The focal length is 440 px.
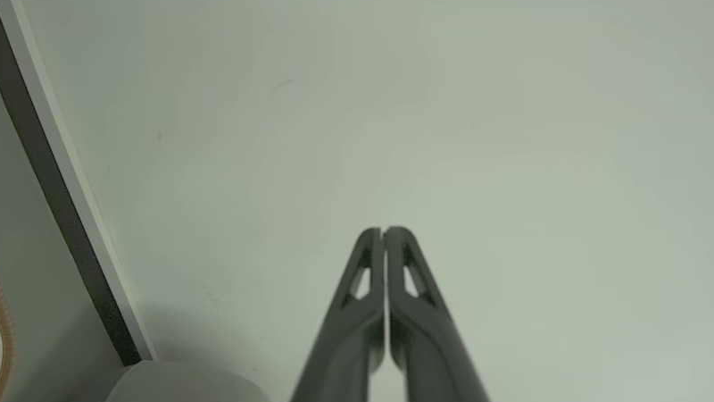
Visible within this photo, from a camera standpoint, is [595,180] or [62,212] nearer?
[595,180]

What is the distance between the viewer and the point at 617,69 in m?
0.513

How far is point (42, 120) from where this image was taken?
59.0 centimetres

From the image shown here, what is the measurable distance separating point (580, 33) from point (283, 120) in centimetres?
37.9

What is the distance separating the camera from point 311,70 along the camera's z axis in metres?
0.542

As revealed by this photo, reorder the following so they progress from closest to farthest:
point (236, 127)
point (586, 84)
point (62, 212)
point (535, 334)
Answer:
1. point (586, 84)
2. point (236, 127)
3. point (62, 212)
4. point (535, 334)

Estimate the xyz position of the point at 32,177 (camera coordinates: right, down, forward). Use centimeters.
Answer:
(-47.1, -3.4, 63.8)

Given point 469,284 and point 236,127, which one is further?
point 469,284

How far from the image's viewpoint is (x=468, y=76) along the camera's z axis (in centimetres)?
53.2

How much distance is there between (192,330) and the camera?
2.654 feet

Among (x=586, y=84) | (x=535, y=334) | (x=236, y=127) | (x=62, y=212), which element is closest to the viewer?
(x=586, y=84)

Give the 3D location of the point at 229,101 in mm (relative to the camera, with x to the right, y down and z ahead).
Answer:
(-164, -129, 571)

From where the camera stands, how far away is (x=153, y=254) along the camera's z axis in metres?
0.718

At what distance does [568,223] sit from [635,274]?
15.8 centimetres

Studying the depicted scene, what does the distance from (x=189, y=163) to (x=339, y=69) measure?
0.256 metres

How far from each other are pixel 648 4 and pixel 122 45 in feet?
2.044

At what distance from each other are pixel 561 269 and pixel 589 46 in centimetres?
34.3

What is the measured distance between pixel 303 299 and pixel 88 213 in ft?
1.179

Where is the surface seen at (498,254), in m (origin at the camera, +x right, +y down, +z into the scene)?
(0.222, 0.083, 0.672)

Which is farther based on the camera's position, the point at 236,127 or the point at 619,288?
the point at 619,288

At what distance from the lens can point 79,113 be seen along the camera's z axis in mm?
595

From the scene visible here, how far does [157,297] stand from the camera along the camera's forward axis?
0.769 meters

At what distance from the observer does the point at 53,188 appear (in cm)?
65.4
